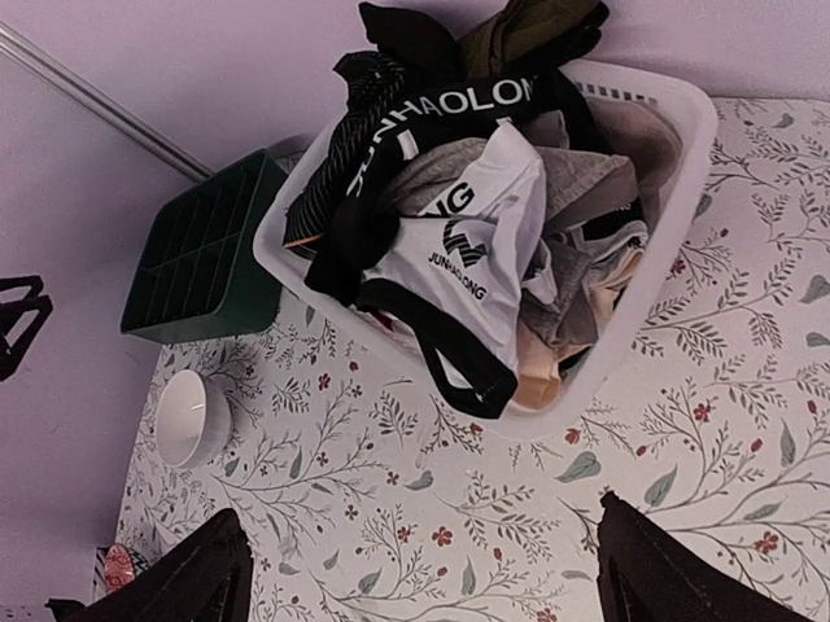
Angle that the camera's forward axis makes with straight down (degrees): 38
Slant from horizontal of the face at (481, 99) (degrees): 51
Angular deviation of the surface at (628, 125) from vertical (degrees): 46
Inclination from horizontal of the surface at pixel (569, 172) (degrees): 31
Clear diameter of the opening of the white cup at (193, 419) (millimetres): 112
